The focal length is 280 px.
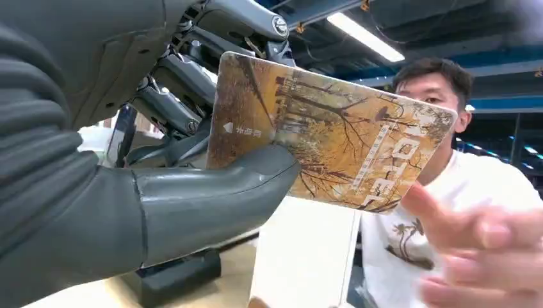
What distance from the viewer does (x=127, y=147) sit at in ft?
3.201

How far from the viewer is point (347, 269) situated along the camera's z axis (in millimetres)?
469

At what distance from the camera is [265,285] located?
1.232 feet

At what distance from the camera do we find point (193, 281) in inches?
16.22

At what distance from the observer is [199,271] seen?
421mm

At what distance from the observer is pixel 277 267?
1.261 feet

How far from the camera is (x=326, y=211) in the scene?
0.427 m
